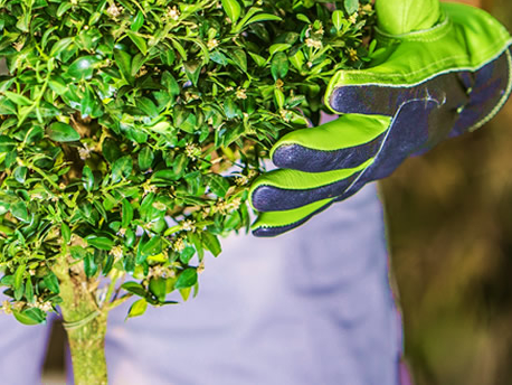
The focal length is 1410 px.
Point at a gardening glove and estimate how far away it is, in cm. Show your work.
Pixel: (390, 93)
Edges: (275, 234), (462, 3)
Span in pixels = √((462 - 275)² + (234 - 3)²) = 297 px
True span ≈ 16.0 cm
Depth = focal length · true span / span in pixels = 1410 · 16.0 / 297 = 76.0 cm
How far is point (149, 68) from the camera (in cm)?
70.3
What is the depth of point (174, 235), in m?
0.73
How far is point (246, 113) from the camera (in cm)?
71.0
